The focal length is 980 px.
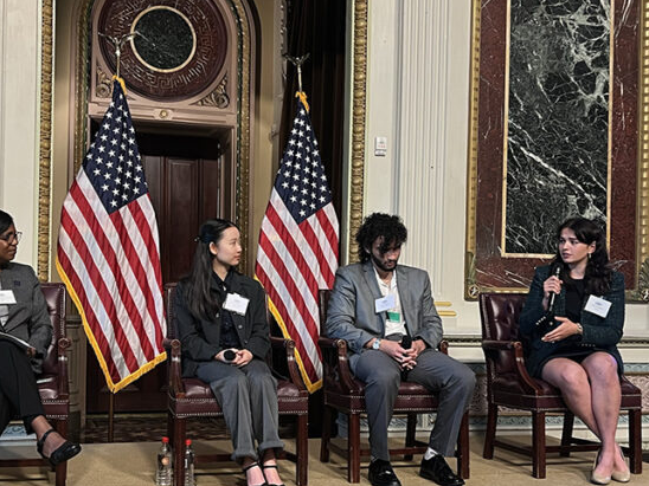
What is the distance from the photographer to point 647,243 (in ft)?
19.1

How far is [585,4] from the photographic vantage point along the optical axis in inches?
228

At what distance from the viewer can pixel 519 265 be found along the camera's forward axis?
220 inches

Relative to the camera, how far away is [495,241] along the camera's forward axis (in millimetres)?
5548

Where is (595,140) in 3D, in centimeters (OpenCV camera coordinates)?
(156, -60, 575)

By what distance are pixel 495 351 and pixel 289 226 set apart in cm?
129

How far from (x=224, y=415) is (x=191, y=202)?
11.9 ft

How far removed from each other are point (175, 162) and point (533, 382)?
3.74 meters

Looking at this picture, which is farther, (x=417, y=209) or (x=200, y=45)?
(x=200, y=45)

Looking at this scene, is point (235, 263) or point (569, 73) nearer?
point (235, 263)

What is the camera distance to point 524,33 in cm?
566

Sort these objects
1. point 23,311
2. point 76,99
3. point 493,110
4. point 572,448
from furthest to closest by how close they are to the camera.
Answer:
point 76,99
point 493,110
point 572,448
point 23,311

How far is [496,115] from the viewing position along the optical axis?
5577 millimetres

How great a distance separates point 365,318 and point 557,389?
91cm

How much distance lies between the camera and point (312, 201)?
5316mm

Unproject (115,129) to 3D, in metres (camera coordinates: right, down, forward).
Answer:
(-1.08, -0.59, 5.04)

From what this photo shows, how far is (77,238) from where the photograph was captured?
480 cm

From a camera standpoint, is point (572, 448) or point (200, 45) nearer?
point (572, 448)

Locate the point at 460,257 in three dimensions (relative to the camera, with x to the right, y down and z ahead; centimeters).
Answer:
(75, 8, 548)

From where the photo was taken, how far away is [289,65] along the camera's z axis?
6.82 metres

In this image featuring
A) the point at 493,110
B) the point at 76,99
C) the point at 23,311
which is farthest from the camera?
the point at 76,99

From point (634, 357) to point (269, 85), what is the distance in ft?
10.5

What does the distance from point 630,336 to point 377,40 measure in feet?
7.32
